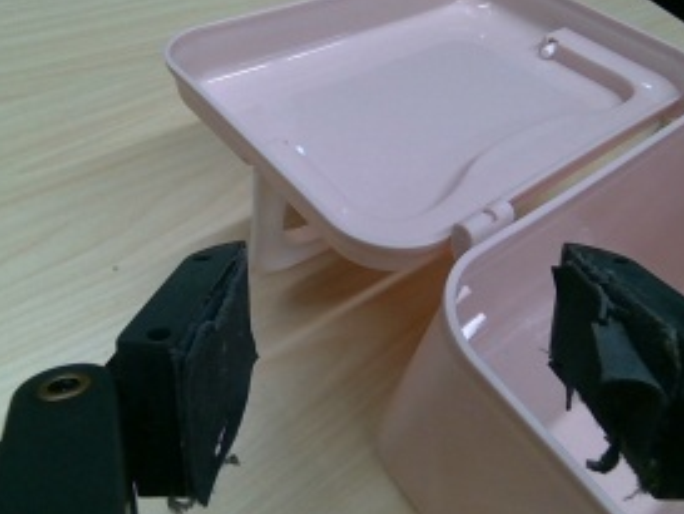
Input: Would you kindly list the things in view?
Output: In view are a pink plastic box with its hinged lid open, two worn black gripper fingers and a light wood-grain surface.
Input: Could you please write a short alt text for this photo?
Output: An open pink plastic box on a wooden surface, seen between two dark gripper fingers.
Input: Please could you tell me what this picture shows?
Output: It shows a gripper's two worn black fingers near a pale pink plastic container whose lid is flipped open over a light wood-grain surface.
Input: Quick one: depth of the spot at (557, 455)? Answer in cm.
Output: around 12.8 centimeters
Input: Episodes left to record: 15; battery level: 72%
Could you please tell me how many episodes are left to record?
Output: 15 episodes
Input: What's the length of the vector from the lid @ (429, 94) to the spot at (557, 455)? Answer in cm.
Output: around 18.8 centimeters
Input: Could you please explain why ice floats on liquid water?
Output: Ice floats because water expands as it freezes, making ice less dense than liquid water.
